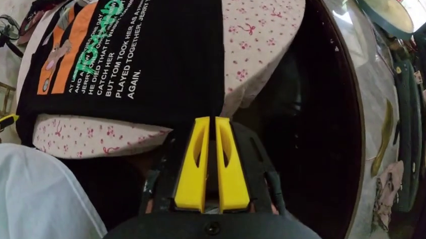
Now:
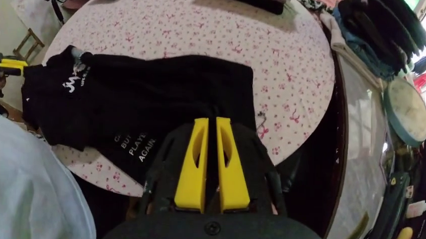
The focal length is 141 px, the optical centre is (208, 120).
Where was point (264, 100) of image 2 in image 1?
[239, 5]
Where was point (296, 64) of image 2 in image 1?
out of view
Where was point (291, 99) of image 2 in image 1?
[266, 1]
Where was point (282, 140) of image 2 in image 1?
[273, 33]
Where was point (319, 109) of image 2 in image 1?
[297, 7]
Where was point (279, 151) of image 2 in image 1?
[274, 42]
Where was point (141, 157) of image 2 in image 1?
[130, 96]
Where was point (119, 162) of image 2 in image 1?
[109, 115]
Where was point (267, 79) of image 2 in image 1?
out of view
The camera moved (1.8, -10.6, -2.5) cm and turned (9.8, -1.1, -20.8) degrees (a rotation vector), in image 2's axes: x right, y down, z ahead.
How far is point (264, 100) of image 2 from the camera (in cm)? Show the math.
In image 1: (239, 5)
Lens distortion: too large to triangulate
Estimated depth ≈ 27.4 cm
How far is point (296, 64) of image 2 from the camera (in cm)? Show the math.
In image 1: out of view, so can't triangulate
Estimated depth ≈ 31.7 cm
